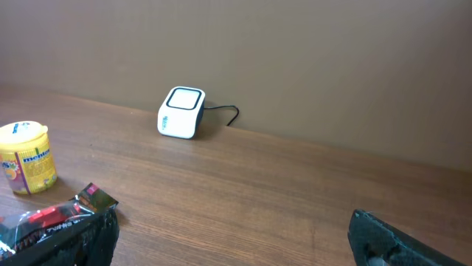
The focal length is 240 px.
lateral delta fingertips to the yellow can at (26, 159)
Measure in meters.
Just about 0.280 meters left.
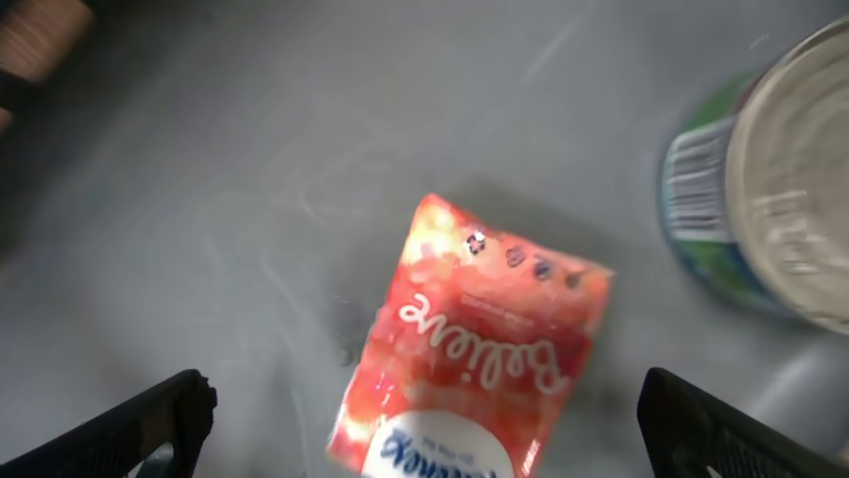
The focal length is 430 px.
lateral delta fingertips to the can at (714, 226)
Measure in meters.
Just about 0.075 meters right.
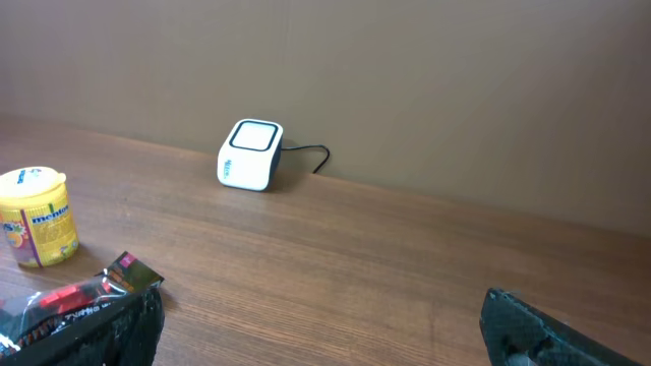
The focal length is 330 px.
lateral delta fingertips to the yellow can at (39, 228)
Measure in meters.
Just about 0.282 meters left.
